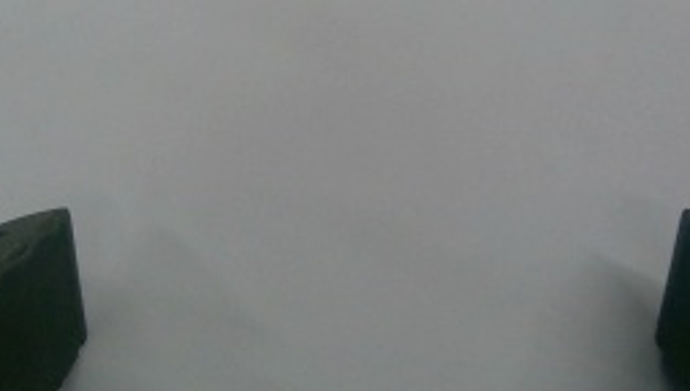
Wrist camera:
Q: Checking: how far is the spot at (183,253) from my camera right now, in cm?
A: 10 cm
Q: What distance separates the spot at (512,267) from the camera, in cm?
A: 10 cm
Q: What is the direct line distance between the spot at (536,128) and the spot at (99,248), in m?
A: 0.08 m
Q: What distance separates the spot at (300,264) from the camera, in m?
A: 0.10 m
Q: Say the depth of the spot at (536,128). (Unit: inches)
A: 5 in
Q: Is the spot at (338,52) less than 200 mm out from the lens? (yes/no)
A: yes
